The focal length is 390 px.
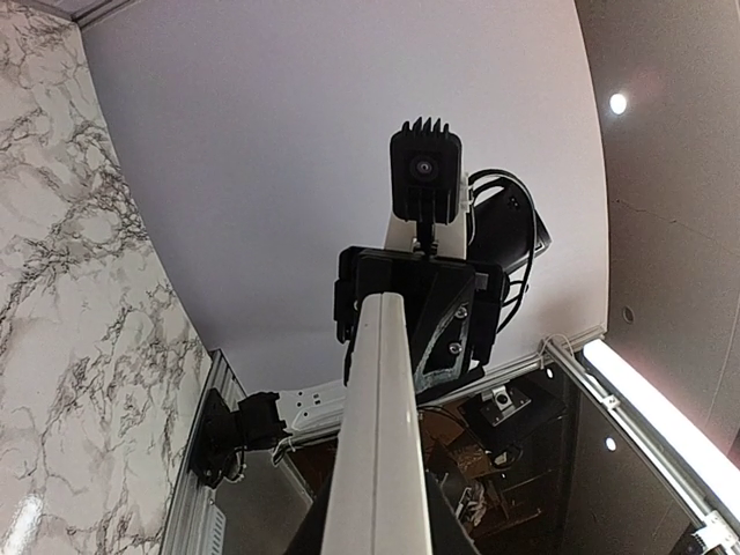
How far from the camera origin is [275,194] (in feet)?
2.188

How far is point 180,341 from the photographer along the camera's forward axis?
0.627 meters

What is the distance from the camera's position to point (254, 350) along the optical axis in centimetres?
78.2

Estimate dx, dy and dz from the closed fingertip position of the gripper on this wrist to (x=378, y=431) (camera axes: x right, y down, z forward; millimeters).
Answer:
(-1, -25, -20)

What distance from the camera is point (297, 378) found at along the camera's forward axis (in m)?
0.825

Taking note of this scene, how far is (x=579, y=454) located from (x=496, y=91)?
13.930 ft

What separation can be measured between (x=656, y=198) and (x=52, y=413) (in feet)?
7.210

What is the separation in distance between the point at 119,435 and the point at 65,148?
15.37 inches

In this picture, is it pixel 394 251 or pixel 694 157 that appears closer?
pixel 394 251

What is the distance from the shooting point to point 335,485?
0.202ft

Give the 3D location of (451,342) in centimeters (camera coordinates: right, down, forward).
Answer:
(4.0, 3.1, 20.7)

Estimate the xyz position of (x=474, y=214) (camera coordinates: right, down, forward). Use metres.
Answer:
(0.074, -0.054, 0.290)

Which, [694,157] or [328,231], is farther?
[694,157]

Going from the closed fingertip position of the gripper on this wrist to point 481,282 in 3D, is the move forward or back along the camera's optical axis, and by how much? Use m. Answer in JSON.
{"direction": "forward", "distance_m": 0.130}

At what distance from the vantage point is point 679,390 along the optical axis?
1749 millimetres

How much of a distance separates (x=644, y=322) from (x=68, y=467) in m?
2.553

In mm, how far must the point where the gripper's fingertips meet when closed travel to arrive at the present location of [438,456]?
978

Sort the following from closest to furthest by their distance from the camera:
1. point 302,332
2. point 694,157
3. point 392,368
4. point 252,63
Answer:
1. point 392,368
2. point 252,63
3. point 302,332
4. point 694,157

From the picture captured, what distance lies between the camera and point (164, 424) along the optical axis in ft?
1.579

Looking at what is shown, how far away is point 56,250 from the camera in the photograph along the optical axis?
35.5 cm

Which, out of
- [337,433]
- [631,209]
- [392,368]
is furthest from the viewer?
[631,209]

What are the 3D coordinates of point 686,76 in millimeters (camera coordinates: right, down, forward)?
(1252, -846, 1081)

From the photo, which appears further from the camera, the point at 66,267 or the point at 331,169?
the point at 331,169

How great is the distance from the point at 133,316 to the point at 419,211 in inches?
19.13

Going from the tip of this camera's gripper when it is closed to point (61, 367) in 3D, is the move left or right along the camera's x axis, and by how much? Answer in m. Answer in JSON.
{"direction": "left", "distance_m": 0.339}

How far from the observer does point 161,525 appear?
0.373 m

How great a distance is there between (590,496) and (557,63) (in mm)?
4523
